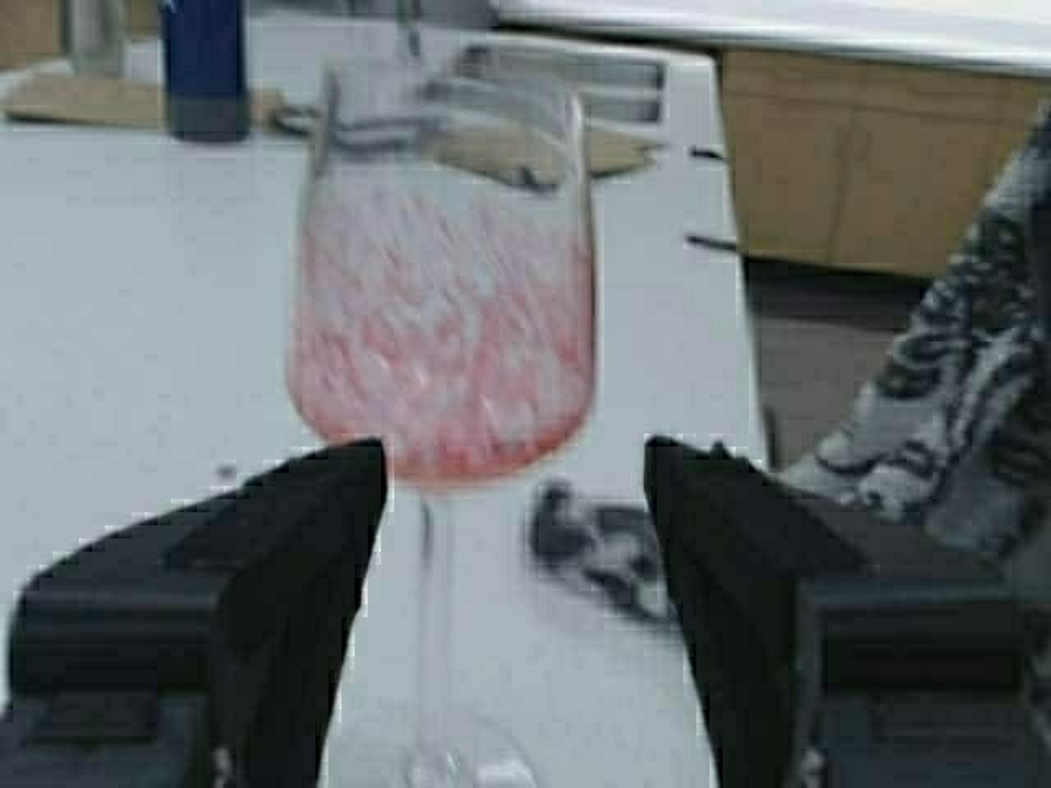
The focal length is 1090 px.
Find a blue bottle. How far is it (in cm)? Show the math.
Pixel: (206, 86)
Opposite edges: (167, 72), (245, 68)
Size in the image = √((245 − 167)² + (72 − 68)²) = 78 px
Actual size ≈ 8.0 cm
Distance = focal length × actual size / size in the image = 1090 × 8.0 / 78 = 111.8 cm
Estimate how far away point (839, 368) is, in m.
2.938
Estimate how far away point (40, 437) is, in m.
0.541
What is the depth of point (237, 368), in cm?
62.8
